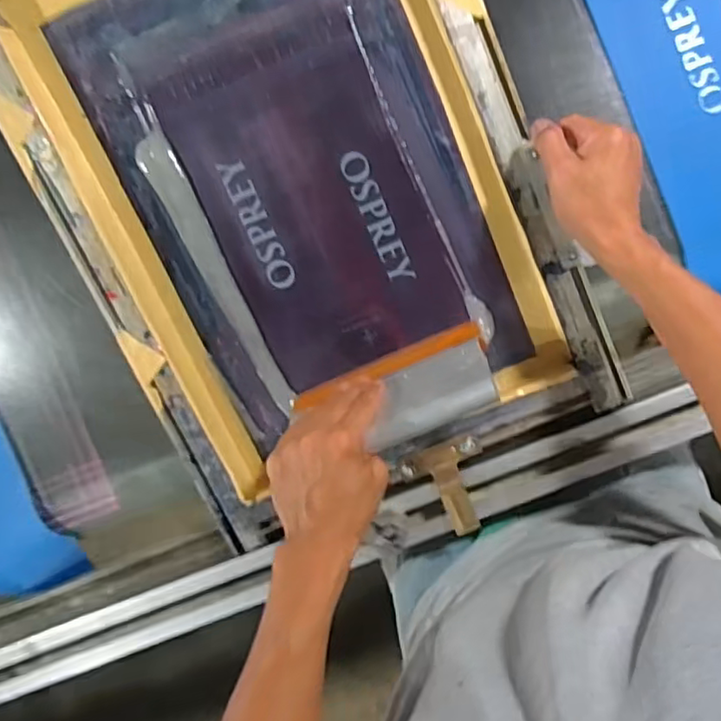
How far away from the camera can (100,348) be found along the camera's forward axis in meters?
0.707

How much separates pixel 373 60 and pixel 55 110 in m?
0.287

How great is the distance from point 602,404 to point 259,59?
451 mm

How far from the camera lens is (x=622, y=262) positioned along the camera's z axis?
428mm

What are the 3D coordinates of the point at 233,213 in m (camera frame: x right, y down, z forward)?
(-0.115, -0.140, 0.589)

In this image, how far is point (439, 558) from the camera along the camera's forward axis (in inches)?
25.78

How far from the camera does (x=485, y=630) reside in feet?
1.363

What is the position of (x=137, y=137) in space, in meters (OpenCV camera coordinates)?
(-0.200, -0.206, 0.581)

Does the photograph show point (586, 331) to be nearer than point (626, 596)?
No

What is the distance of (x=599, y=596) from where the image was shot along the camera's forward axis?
0.355 metres

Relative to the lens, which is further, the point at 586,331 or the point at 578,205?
the point at 586,331

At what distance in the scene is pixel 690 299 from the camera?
15.84 inches

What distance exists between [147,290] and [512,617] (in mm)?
432

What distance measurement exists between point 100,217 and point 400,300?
0.932ft

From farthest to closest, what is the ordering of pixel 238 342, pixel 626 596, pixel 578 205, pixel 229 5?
pixel 238 342 → pixel 229 5 → pixel 578 205 → pixel 626 596

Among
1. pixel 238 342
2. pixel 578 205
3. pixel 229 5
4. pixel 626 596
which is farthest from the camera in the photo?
pixel 238 342

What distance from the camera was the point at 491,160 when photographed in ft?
1.748

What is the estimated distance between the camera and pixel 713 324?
0.392m

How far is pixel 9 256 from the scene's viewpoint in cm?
69.4

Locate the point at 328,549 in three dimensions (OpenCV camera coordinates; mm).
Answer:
(-20, 139, 474)

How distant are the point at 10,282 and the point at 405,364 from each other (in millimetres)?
432

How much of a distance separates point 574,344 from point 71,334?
52.5 cm

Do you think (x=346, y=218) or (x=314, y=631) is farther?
(x=346, y=218)
